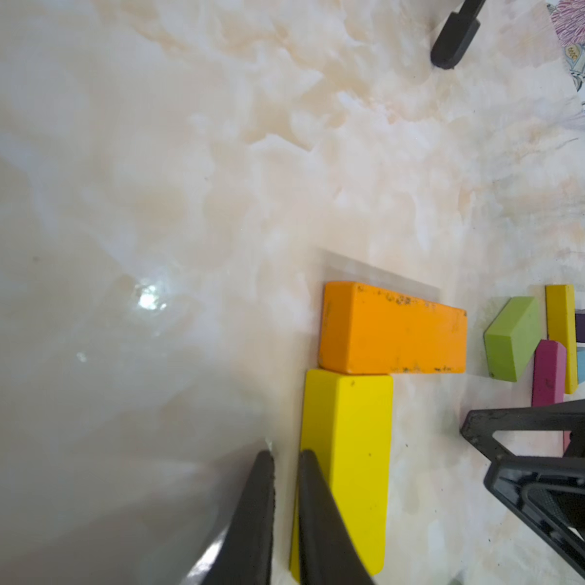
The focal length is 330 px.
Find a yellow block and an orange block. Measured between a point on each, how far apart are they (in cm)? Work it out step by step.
Yellow block: pixel (346, 455), depth ≈ 9.9 cm
Orange block: pixel (391, 329), depth ≈ 11.8 cm
Gap in the image plane ≈ 3.9 cm
Depth gap = 11.8 - 9.9 = 1.9 cm
Straight-line distance = √(gap in the image plane² + depth gap²) = √(3.9² + 1.9²) = 4.3 cm
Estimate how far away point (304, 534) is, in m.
0.07
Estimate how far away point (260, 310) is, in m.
0.10
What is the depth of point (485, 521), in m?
0.20
